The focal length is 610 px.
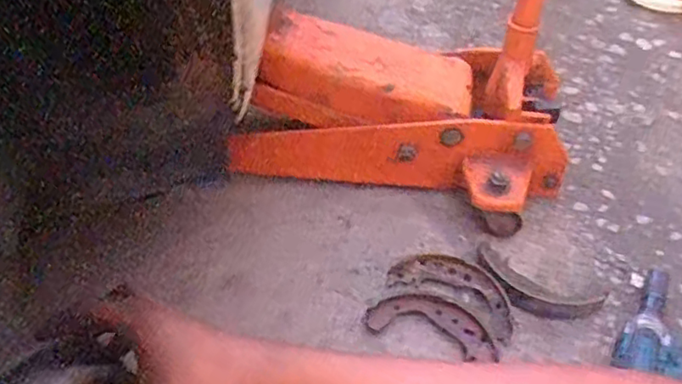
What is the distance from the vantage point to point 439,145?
862 mm

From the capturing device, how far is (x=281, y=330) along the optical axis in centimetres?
79.6

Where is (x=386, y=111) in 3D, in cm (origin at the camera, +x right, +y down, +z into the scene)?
(6.3, -11.1, 85.0)

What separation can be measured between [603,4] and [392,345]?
0.864m

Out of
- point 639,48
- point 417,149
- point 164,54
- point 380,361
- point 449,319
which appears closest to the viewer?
point 380,361

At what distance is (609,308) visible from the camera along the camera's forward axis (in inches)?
32.16

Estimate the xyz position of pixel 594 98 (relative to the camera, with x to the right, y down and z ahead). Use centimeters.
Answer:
(44.6, -16.5, 108.2)

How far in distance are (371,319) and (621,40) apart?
2.567ft

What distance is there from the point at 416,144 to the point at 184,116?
0.406m

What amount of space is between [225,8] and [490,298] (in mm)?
511

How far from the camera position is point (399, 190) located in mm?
940

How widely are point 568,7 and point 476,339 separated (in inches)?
29.94

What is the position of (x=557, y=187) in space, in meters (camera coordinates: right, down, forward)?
(0.320, -0.007, 0.907)

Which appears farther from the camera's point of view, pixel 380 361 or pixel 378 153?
pixel 378 153

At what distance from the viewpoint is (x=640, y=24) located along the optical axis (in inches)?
47.88

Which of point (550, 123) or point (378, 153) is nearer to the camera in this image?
point (550, 123)

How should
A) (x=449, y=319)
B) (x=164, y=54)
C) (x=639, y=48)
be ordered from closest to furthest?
(x=164, y=54) < (x=449, y=319) < (x=639, y=48)

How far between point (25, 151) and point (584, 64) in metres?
0.970

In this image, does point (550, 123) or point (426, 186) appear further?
point (426, 186)

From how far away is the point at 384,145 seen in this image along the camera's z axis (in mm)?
891

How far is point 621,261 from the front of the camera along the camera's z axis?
854 millimetres

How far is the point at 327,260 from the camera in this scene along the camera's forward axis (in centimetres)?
86.1

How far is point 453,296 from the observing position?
81.4cm
